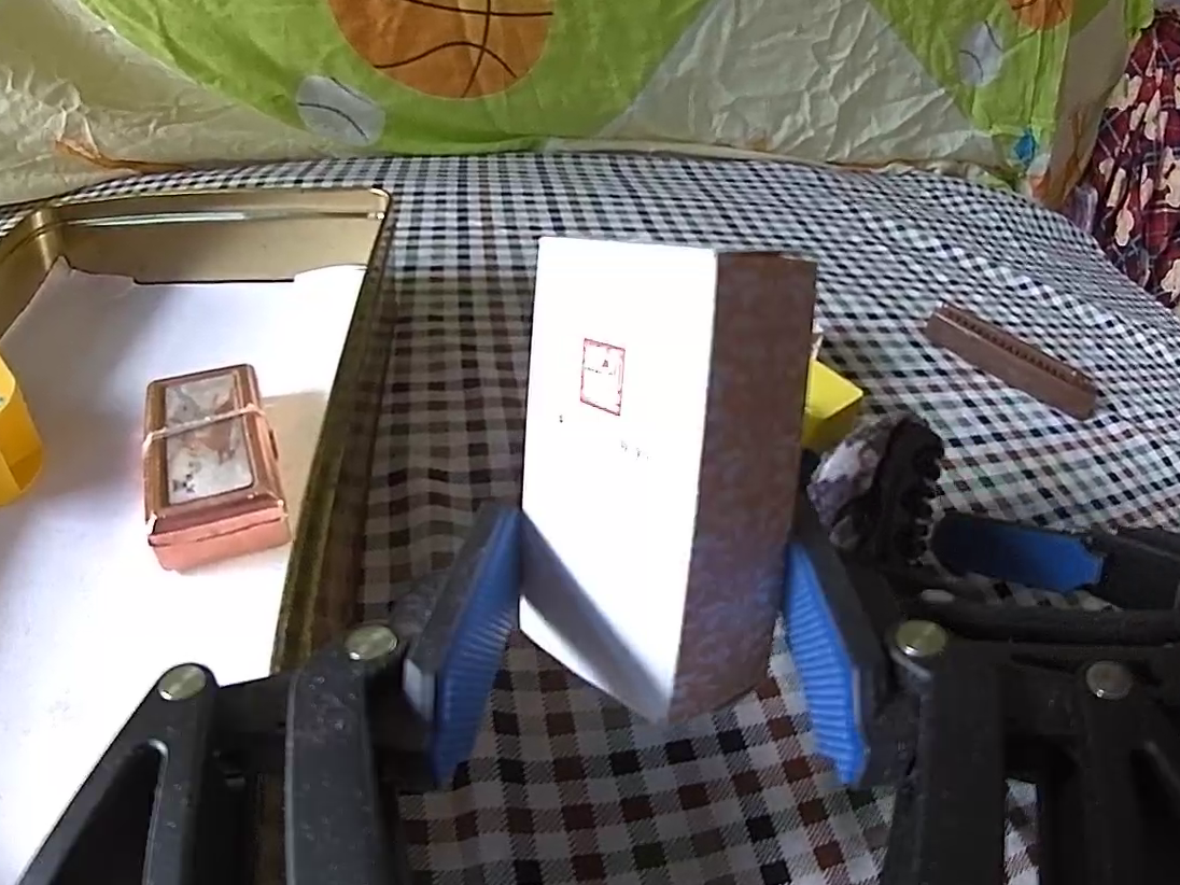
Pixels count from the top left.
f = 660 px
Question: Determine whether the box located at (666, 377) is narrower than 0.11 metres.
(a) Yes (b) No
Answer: a

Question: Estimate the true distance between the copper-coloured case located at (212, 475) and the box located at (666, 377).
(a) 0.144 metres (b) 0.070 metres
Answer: a

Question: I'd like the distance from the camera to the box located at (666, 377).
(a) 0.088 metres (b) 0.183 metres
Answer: a

